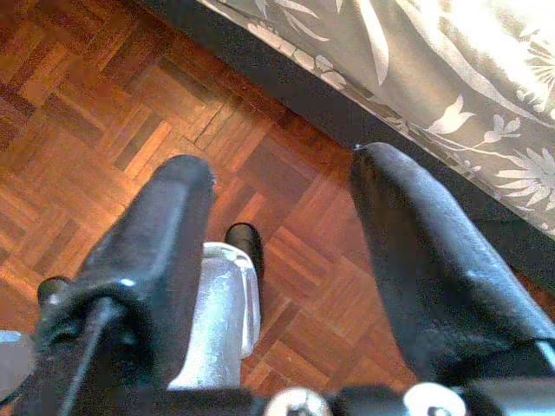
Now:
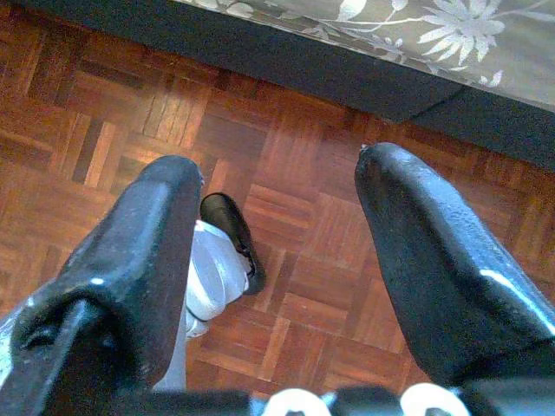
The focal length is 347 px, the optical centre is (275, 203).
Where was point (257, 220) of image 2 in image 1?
[275, 262]
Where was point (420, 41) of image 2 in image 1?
[497, 174]
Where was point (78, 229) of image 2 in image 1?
[105, 214]
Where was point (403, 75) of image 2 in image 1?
[466, 189]
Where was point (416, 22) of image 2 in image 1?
[501, 157]
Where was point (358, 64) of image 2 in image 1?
[426, 163]
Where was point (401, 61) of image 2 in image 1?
[469, 177]
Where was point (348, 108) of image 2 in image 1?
hidden
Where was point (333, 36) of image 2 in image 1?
[413, 133]
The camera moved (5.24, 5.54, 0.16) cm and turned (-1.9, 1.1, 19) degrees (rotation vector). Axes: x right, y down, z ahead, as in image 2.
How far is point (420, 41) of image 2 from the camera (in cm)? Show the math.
Same point in image 1: (497, 174)
Lens distortion: small
With the camera's turn undone = (497, 174) rotated by (1.9, -1.1, -19) degrees = (466, 94)
Disparity in y = 94 − 41 = 53 px
Pixels from centre = 94 − 203 = -109 px
Depth = (focal length × move down − pixels from centre × move ahead) / disparity = (347 × 5.54 − (-109) × 0.16) / 53 = (1922.38 − (-17.44)) / 53 = 1939.82 / 53 = 36.6 cm
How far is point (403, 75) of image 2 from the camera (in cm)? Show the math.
Same point in image 1: (466, 189)
Lens distortion: small
With the camera's turn undone = (466, 189) rotated by (1.9, -1.1, -19) degrees = (442, 118)
Disparity in y = 118 − 75 = 43 px
Pixels from centre = 118 − 203 = -85 px
Depth = (focal length × move down − pixels from centre × move ahead) / disparity = (347 × 5.54 − (-85) × 0.16) / 43 = (1922.38 − (-13.6)) / 43 = 1935.98 / 43 = 45.0 cm
